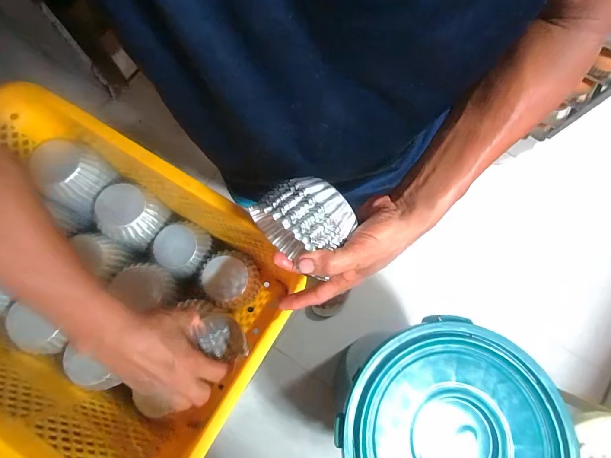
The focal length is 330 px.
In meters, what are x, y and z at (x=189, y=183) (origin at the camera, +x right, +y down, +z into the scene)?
(-0.149, -0.058, 0.420)

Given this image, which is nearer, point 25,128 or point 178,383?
point 178,383

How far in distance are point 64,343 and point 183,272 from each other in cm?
20.1

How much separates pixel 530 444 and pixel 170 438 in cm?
64.4

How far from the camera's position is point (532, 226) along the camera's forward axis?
1.631 m

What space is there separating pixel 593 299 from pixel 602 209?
0.479 meters

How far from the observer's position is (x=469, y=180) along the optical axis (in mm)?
302

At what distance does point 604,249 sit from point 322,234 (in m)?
1.651

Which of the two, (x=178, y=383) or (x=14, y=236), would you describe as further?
(x=178, y=383)

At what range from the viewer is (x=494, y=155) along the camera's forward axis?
30.1cm

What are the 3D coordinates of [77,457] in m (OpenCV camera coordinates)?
(-0.257, 0.258, 0.369)

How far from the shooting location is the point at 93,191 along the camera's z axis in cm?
55.0

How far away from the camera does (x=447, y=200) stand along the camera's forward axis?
11.91 inches

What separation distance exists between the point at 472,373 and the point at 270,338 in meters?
0.498

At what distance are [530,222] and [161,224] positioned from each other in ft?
5.753

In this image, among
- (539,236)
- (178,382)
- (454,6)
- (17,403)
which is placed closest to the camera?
(454,6)

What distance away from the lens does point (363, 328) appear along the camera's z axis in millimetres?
1136

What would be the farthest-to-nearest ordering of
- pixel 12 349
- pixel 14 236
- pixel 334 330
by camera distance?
pixel 334 330
pixel 12 349
pixel 14 236

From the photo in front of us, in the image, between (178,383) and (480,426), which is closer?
(178,383)

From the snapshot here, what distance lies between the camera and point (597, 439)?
0.712 meters

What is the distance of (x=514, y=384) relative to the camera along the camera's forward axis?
25.43 inches

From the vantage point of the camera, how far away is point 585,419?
0.728 metres

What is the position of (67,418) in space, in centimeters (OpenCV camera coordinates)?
(-30.3, 24.1, 41.6)
